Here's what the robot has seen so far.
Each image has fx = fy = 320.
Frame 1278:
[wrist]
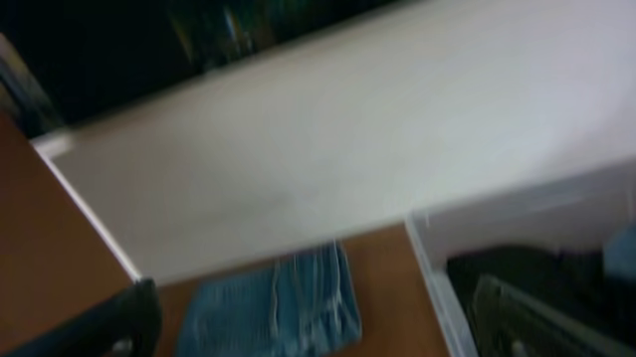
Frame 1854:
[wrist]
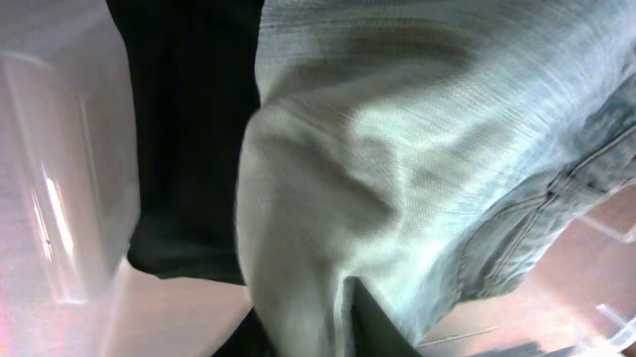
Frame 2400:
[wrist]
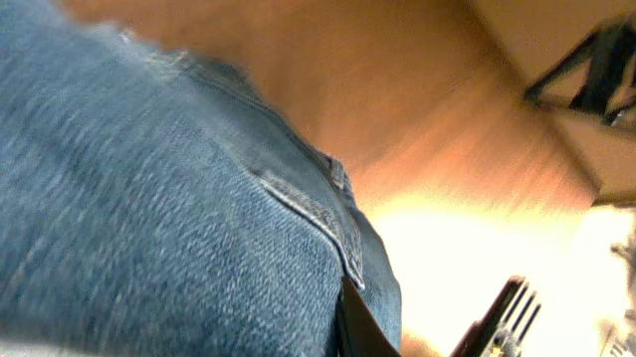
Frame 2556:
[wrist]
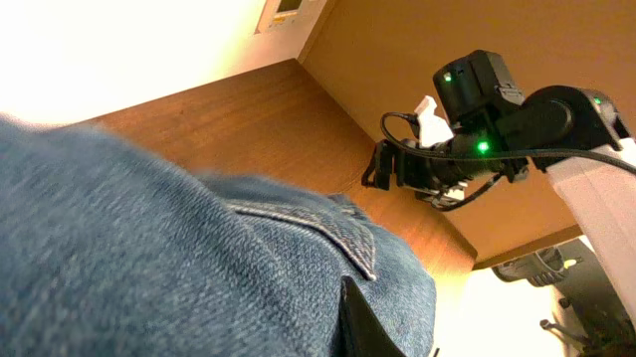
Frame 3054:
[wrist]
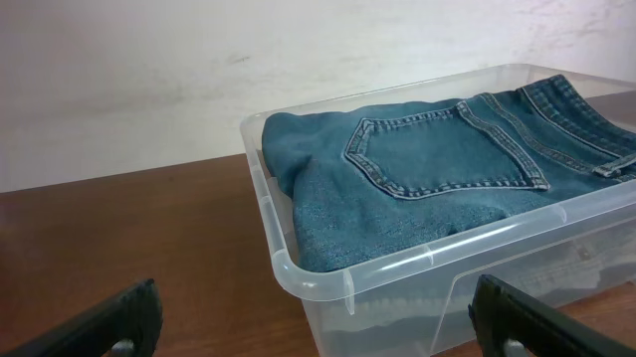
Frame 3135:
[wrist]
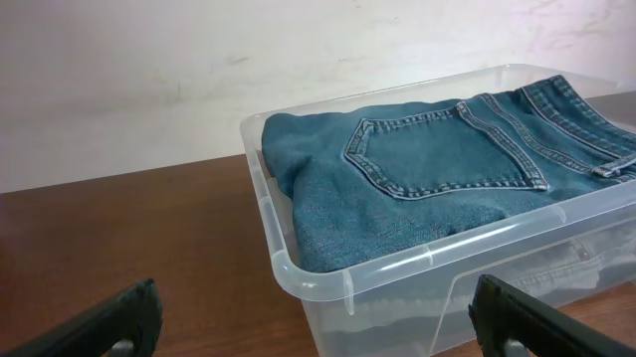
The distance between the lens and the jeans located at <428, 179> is 27.2cm.
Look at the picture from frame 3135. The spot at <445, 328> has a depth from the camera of 22.6cm.
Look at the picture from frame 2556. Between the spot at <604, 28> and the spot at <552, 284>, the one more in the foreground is the spot at <604, 28>.
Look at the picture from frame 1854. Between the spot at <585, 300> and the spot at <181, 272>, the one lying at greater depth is the spot at <585, 300>.
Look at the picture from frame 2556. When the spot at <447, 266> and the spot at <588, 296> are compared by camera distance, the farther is the spot at <588, 296>.
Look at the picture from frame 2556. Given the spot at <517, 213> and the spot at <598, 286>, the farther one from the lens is the spot at <598, 286>.
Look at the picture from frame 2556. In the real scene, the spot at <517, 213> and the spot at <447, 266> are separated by 22.1cm, point to point.
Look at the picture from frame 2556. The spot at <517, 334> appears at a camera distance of 199.7cm.
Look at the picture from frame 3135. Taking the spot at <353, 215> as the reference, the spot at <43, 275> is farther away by 15.9cm.
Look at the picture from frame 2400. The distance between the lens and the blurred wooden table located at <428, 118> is 57.0cm.
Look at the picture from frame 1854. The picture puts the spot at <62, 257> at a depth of 21.1cm.
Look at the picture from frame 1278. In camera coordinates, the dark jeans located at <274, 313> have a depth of 49.0cm.
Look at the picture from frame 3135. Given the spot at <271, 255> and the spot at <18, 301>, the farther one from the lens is the spot at <18, 301>.
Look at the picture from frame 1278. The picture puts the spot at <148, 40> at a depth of 56.1cm.
